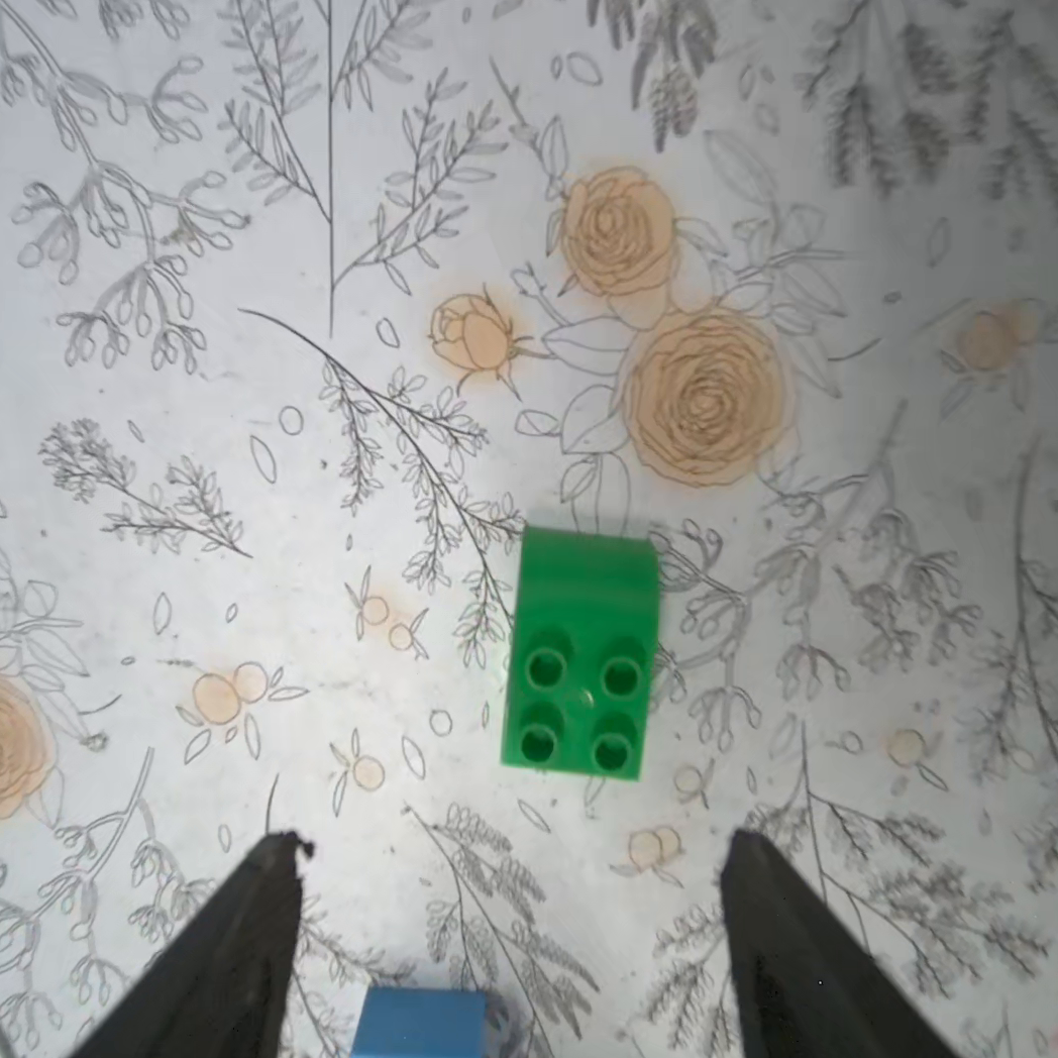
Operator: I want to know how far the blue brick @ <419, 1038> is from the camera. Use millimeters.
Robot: 168 mm.
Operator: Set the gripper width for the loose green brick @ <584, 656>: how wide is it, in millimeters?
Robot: 31 mm.
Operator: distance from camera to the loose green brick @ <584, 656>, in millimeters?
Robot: 145 mm.
